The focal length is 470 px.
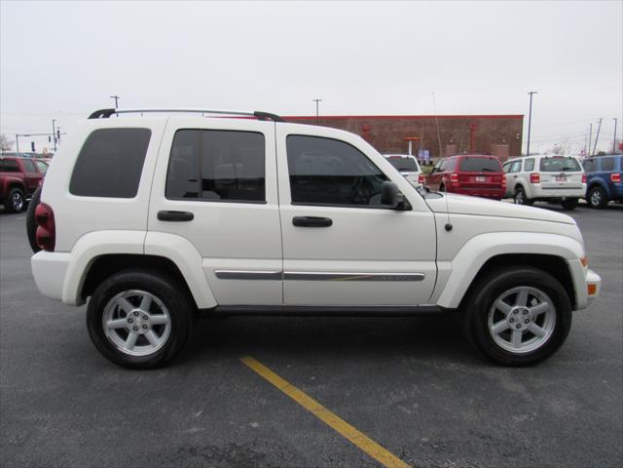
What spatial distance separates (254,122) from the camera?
12.1 feet

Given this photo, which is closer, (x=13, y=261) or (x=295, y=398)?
(x=295, y=398)

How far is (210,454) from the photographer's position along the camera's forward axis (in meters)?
2.67

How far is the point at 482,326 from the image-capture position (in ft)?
12.1

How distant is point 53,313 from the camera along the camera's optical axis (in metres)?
5.15

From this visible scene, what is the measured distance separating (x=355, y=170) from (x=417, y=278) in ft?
3.15

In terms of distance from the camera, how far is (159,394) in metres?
3.36

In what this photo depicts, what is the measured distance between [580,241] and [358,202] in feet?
6.09

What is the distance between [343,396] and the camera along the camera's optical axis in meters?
3.32

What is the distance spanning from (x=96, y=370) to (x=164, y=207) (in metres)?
1.43

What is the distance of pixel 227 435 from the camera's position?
9.36ft

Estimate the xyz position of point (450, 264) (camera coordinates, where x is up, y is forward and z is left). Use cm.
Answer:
(-24, 367, -107)

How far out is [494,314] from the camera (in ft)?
12.5

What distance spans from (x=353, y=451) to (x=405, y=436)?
0.36 metres

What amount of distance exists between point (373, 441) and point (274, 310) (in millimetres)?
1280

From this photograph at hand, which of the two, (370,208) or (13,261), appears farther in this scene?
(13,261)

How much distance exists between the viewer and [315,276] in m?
3.60

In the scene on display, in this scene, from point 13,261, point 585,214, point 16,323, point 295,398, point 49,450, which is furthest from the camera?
point 585,214

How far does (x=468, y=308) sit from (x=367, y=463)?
161 centimetres

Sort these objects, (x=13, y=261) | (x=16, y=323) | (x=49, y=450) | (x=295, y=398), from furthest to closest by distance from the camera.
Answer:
(x=13, y=261) > (x=16, y=323) > (x=295, y=398) > (x=49, y=450)

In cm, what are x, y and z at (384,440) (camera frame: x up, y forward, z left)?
(-122, 281, -43)

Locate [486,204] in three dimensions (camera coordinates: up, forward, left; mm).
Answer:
(238, 3803, -1402)

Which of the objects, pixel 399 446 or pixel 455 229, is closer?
pixel 399 446
